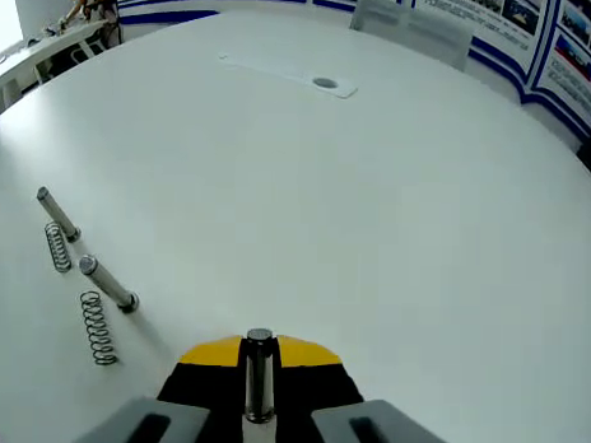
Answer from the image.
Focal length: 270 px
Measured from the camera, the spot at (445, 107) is 16.2 inches away.
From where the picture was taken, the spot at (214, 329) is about 6.1 inches away.
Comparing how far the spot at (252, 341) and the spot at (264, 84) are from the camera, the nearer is the spot at (252, 341).
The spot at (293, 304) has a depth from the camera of 6.8 inches.
